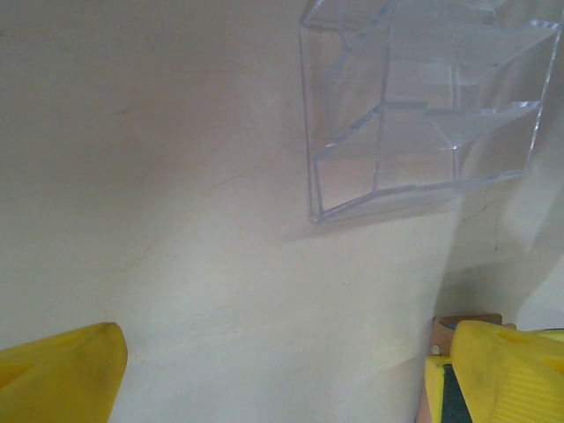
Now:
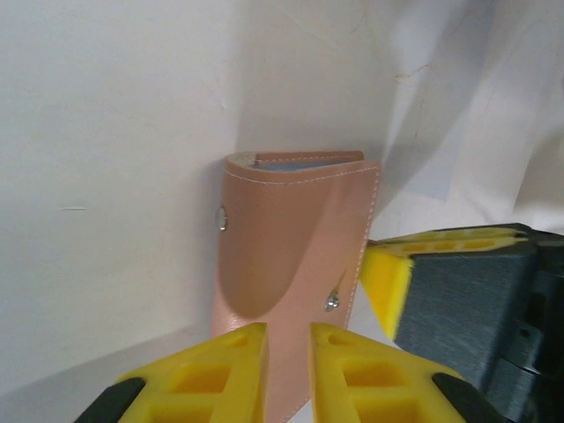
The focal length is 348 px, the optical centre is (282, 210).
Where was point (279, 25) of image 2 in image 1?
[368, 233]
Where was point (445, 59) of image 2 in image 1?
[510, 187]
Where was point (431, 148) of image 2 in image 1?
[516, 251]
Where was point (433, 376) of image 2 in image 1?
on the gripper
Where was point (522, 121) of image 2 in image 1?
out of view
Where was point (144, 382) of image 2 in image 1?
on the gripper
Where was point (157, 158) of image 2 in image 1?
[315, 313]
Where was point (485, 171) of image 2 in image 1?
out of view
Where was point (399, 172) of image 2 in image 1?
[483, 277]
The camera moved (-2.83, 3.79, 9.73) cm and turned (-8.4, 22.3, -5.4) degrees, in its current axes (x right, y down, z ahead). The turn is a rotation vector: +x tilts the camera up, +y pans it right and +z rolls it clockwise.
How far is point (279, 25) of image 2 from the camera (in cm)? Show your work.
Same point in image 1: (368, 233)
Lens distortion: small
Without the rotation = (368, 233) rotated by (8.4, -22.3, 5.4) degrees = (230, 183)
Parallax in y = 183 - 25 = 158 px
Pixels from centre = 183 - 210 = -27 px
Depth = (focal length * move down - pixels from centre * move ahead) / parallax = (348 * 3.79 - (-27) * 9.73) / 158 = (1318.92 - (-262.71)) / 158 = 1581.63 / 158 = 10.0 cm
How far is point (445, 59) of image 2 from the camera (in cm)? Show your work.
Same point in image 1: (510, 187)
Lens distortion: small
Without the rotation = (510, 187) rotated by (8.4, -22.3, 5.4) degrees = (354, 155)
Parallax in y = 155 - 59 = 96 px
Pixels from centre = 155 - 210 = -55 px
Depth = (focal length * move down - pixels from centre * move ahead) / parallax = (348 * 3.79 - (-55) * 9.73) / 96 = (1318.92 - (-535.15)) / 96 = 1854.07 / 96 = 19.3 cm
